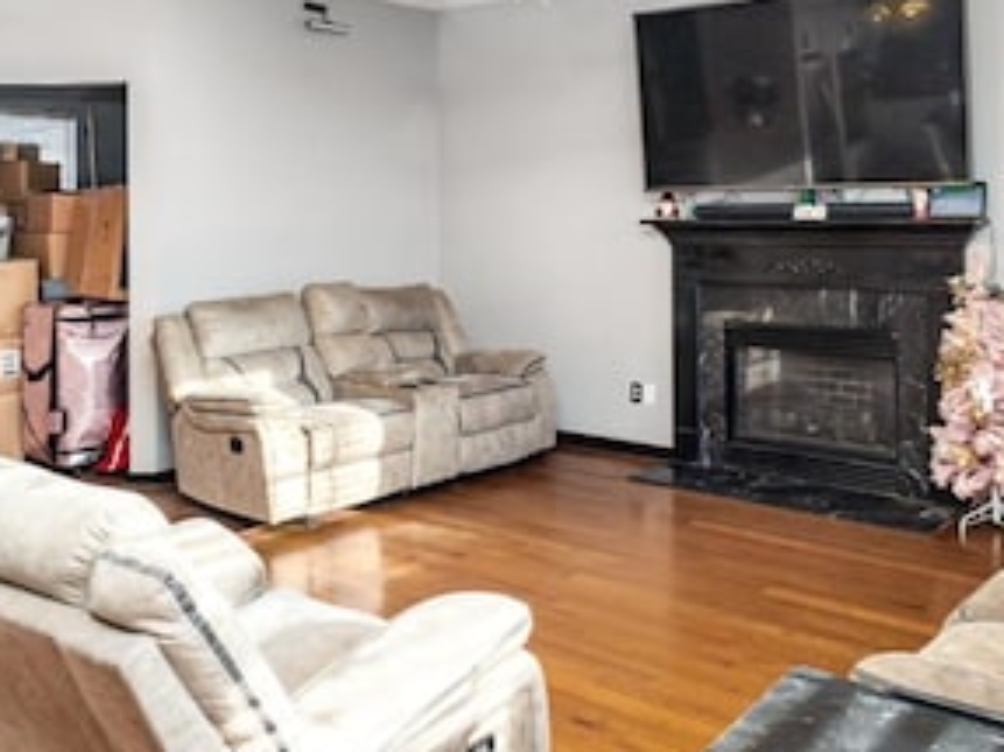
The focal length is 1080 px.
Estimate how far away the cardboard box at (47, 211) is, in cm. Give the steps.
Edge pixels: (17, 213), (86, 213)
Real size ≈ 39.4 cm
Size in pixels = 86 - 17 = 69 px
Depth = focal length · real size / size in pixels = 1080 · 39.4 / 69 = 616.7 cm
